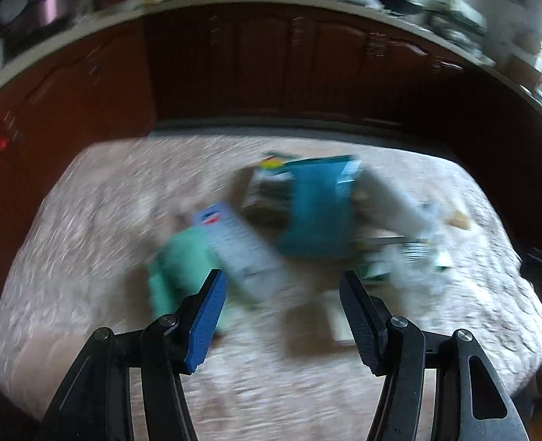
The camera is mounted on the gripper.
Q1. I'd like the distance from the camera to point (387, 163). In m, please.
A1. roughly 0.368 m

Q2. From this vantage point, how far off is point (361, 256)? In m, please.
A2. roughly 0.220 m

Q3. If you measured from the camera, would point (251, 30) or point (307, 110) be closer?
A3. point (251, 30)

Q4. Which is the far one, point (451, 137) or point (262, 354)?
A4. point (451, 137)

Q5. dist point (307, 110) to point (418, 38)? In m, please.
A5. roughly 0.812 m

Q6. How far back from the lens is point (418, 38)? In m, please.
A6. roughly 0.818 m

